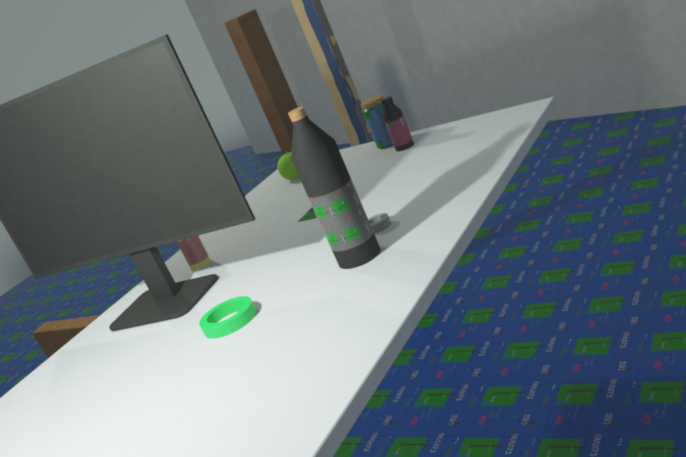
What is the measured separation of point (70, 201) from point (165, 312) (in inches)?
12.34

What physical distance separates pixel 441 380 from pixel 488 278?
2.205 ft

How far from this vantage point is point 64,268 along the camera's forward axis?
1.729 meters

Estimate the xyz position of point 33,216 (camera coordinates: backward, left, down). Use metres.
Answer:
(-1.686, 0.680, -0.026)

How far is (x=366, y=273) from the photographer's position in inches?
55.32

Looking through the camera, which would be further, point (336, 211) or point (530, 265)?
point (530, 265)

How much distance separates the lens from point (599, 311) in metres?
2.622

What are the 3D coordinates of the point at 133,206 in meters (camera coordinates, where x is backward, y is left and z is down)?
(-1.581, 0.432, -0.046)

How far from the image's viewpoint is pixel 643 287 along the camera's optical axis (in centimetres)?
265.0

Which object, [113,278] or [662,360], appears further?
[113,278]

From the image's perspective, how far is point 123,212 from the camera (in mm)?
1597

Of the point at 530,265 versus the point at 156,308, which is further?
the point at 530,265

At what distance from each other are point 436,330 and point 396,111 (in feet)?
3.878

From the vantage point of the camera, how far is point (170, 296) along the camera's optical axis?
1677mm

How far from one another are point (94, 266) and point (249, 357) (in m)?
4.851

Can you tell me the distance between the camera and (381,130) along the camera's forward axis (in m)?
2.103

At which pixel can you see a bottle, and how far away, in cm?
(331, 193), 139.6 cm

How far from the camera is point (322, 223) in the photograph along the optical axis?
1.434 metres
